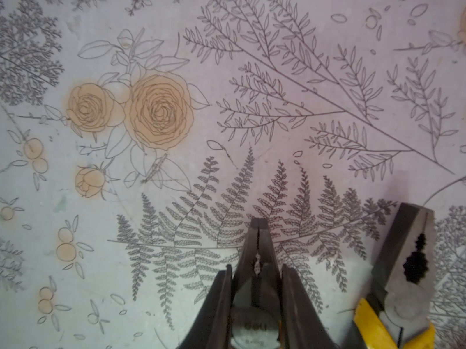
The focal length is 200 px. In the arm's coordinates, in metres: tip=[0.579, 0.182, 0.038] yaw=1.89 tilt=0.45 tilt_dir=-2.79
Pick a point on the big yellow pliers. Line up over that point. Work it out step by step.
Big yellow pliers: pixel (391, 324)
Spot straight below the gripper: (255, 282)
Gap right in the image ~ 0.067 m
Gap up in the image ~ -0.019 m
Image right, in the arm's axes = (cos(yaw), sin(yaw)) = (cos(1.89), sin(1.89)) = (-0.314, 0.949)
Image up, in the arm's axes = (-sin(yaw), cos(yaw)) = (-0.949, -0.314)
Move = gap right * image right + gap up * image up = 0.067 * (-0.314, 0.949) + (-0.019) * (-0.949, -0.314) = (-0.003, 0.070) m
Goal = tip + move = (0.579, 0.182) + (-0.003, 0.070) = (0.576, 0.252) m
Length of the move = sqrt((-0.003)**2 + 0.070**2) = 0.070 m
Lined up before the move (within 0.02 m)? 0.070 >= 0.02, so no
